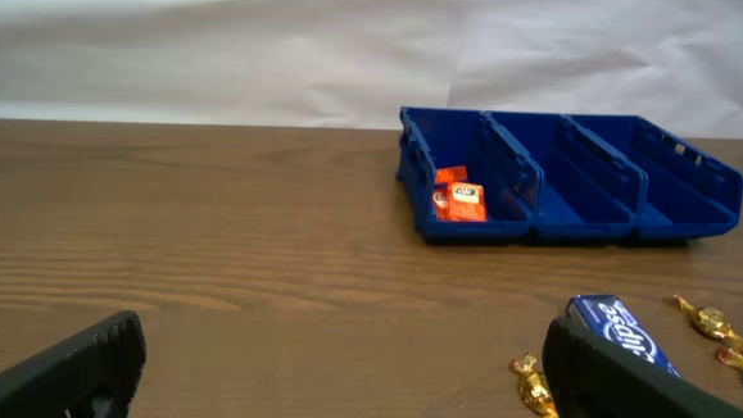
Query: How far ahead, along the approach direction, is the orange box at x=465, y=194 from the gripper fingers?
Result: 30.5 centimeters
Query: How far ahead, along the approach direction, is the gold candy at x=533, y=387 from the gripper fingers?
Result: 12.0 centimeters
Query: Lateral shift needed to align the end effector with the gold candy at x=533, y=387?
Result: 12.1 centimeters right
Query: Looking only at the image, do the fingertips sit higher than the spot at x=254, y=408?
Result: Yes
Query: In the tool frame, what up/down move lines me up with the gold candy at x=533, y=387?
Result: 16.3 centimeters down
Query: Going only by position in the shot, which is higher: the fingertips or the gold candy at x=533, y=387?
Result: The fingertips
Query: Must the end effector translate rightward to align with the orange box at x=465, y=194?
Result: Yes
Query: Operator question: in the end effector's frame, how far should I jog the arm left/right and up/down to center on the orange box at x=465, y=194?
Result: 11.0 centimeters right, 11.6 centimeters down
